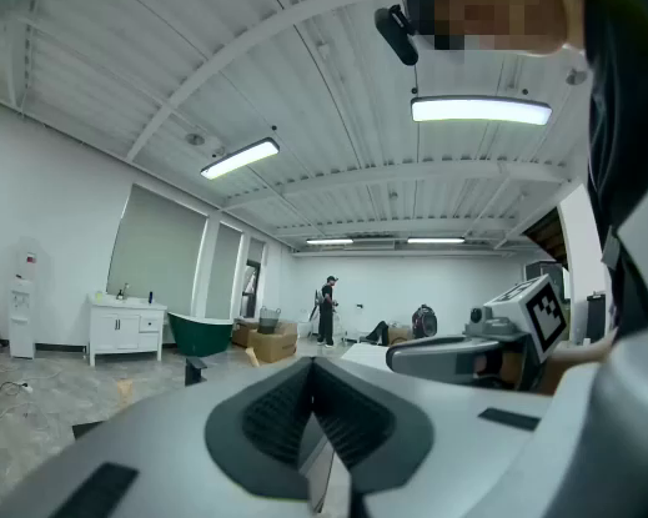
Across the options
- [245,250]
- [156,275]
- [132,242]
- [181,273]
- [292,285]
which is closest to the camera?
[132,242]

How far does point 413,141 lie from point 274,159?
5.530 ft

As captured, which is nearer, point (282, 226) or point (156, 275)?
point (156, 275)

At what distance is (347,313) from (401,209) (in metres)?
3.08

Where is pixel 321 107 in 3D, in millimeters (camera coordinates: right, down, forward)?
(2, -1415, 1502)

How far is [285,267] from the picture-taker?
5.49 meters

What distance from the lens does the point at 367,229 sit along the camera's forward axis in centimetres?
388.0

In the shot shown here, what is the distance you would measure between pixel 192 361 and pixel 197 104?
220.9 centimetres

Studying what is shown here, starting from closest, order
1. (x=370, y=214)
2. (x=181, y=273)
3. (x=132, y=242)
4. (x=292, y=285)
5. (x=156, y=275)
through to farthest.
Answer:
1. (x=132, y=242)
2. (x=156, y=275)
3. (x=181, y=273)
4. (x=370, y=214)
5. (x=292, y=285)

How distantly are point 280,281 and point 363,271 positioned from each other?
238.6 centimetres

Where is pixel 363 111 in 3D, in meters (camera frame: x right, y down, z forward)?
(0.394, -1.372, 1.505)

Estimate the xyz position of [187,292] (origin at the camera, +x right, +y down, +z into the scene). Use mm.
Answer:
(-2489, 615, 2926)

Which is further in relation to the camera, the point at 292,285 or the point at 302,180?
the point at 292,285

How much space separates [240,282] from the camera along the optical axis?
160.93 inches

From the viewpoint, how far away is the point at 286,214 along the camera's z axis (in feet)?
12.80

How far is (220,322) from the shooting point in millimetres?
2965

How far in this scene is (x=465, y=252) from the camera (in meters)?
4.13

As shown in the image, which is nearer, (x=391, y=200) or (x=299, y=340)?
(x=391, y=200)

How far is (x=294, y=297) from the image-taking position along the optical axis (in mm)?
5549

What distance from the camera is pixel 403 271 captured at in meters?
4.75

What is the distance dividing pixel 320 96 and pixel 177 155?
2.12 meters

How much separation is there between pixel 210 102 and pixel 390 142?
189.1 centimetres

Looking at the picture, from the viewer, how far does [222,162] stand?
1.84 metres
